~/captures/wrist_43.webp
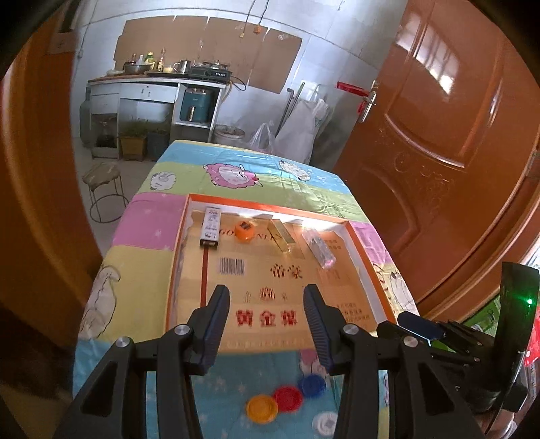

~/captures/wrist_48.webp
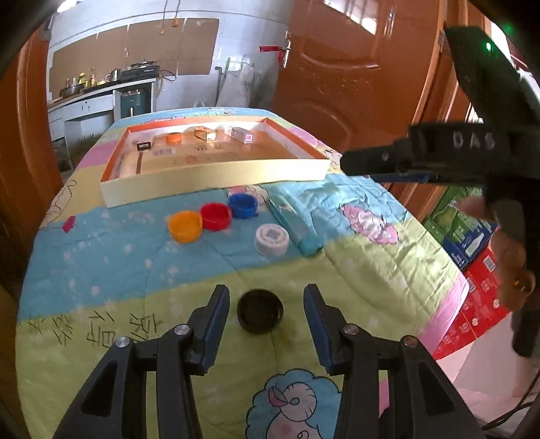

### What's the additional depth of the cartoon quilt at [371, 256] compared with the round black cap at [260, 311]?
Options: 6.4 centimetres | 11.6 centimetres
6.4 centimetres

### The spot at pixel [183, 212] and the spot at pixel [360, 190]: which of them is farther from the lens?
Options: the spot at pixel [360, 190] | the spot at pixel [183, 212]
the spot at pixel [360, 190]

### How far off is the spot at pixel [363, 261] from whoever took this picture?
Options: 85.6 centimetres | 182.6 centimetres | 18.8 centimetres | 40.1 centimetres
18.8 centimetres

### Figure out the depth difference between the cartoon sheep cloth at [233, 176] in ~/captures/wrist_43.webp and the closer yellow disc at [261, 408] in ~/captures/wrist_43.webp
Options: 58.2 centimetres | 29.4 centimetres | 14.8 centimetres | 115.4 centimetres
29.4 centimetres

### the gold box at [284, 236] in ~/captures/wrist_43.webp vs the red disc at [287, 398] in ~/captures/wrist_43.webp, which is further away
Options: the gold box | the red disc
the gold box

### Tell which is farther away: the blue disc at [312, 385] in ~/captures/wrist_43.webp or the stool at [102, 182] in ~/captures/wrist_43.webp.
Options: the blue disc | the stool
the stool

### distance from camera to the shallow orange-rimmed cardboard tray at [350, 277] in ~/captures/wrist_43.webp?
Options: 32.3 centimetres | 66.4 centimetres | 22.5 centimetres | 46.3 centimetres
32.3 centimetres

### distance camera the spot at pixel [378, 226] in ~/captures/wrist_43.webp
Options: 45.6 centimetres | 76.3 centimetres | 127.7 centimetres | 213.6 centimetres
76.3 centimetres

